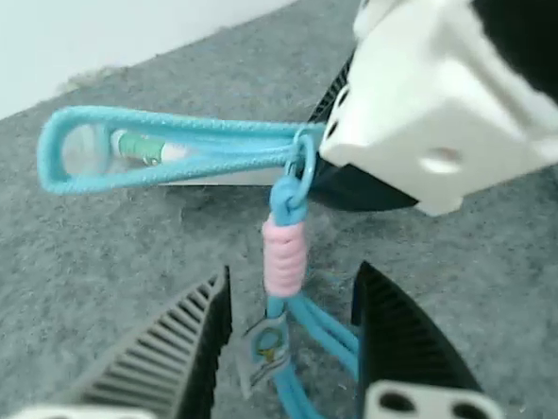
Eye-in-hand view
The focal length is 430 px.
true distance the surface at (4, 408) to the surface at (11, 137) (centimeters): 23
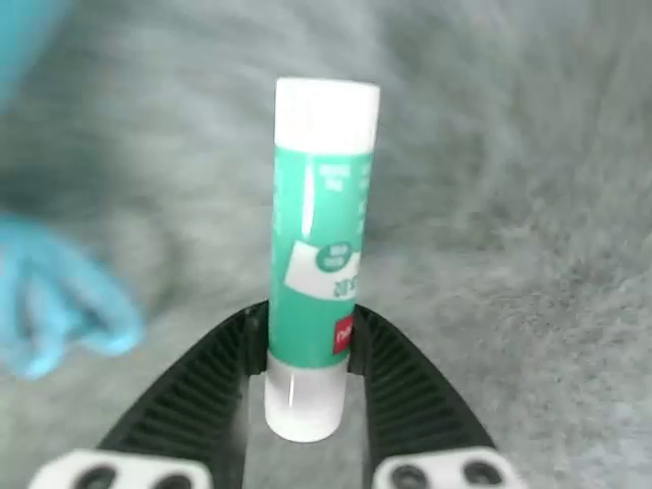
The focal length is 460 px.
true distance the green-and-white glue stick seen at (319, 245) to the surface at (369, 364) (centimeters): 3
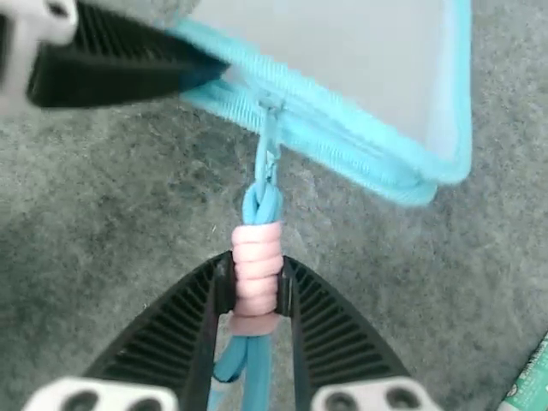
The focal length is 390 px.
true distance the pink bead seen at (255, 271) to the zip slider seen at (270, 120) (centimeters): 7
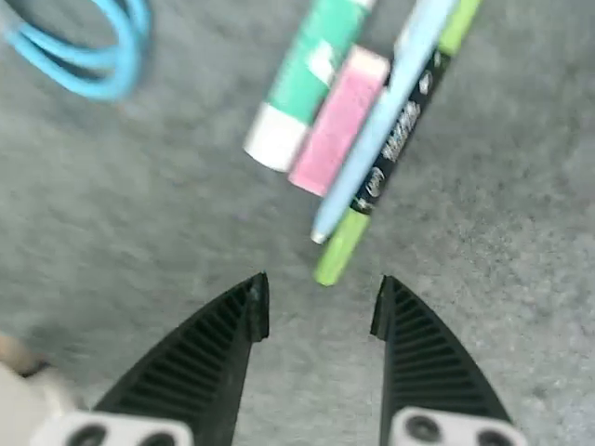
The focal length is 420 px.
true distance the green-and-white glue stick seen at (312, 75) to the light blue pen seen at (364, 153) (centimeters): 4
